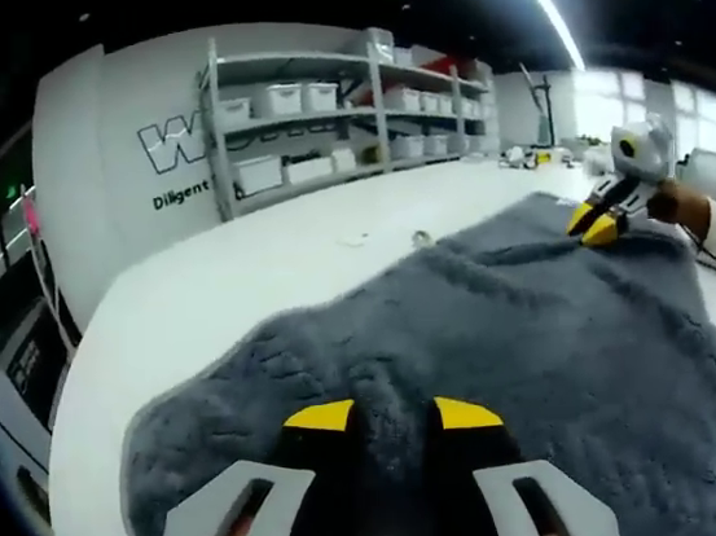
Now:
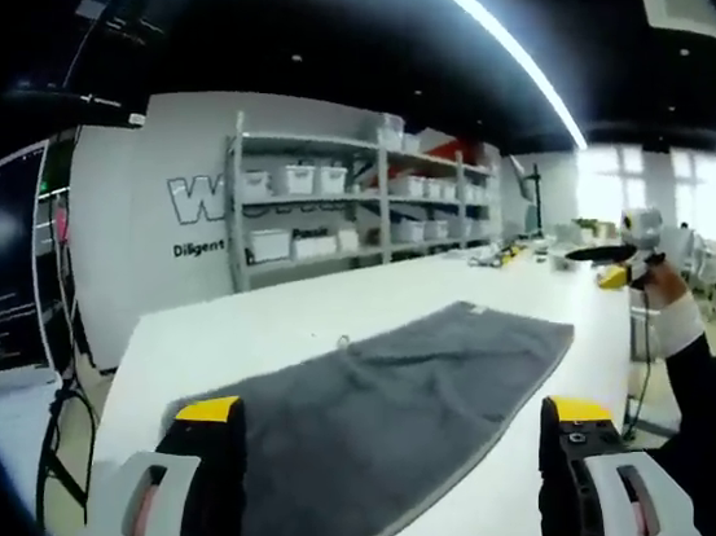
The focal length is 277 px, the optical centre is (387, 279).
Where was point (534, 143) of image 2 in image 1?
[530, 61]
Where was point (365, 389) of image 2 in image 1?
[532, 304]
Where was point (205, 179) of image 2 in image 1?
[179, 120]
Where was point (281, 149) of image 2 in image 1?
[260, 75]
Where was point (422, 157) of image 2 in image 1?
[416, 70]
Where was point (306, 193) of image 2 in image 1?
[294, 113]
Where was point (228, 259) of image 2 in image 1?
[215, 199]
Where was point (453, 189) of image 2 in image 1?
[450, 103]
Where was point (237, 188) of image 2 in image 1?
[216, 118]
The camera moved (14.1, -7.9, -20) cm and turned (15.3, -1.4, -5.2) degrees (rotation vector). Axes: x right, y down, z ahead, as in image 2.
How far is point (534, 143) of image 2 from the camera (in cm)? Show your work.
Same point in image 1: (530, 61)
Lens distortion: too large to triangulate
Depth ≈ 481.4 cm
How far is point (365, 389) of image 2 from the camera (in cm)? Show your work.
Same point in image 1: (532, 304)
Lens distortion: too large to triangulate
Depth ≈ 37.2 cm
